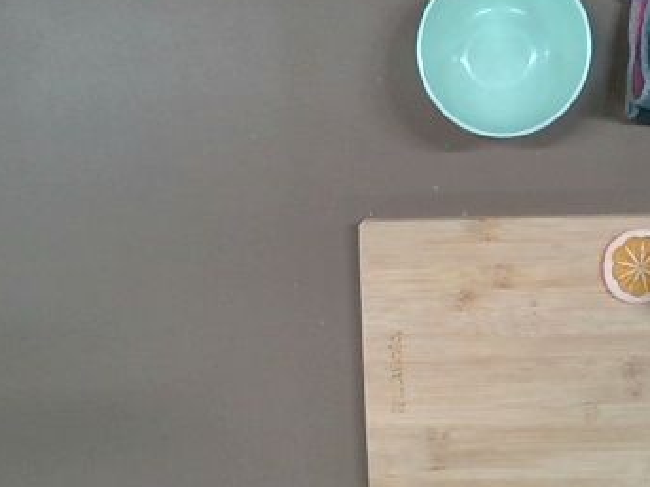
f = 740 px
Q: How far away does the point at (127, 277) sit from the point where this was shot, in m?
A: ~0.616 metres.
Q: Give me the depth of the point at (436, 103). Give it in m.
A: ~0.503 metres.
Q: Depth reading at the point at (76, 224), in m?
A: ~0.615 metres.
Q: What depth would a depth sensor at the camera report for the point at (537, 211), in m?
A: ~0.557 metres.
Q: From the camera's point of view, is the point at (518, 156) more than 1.1 metres away? Reply YES or NO.
A: NO.
Q: Is it more than 1 metre from the camera to the point at (199, 23)? Reply YES or NO.
A: NO.
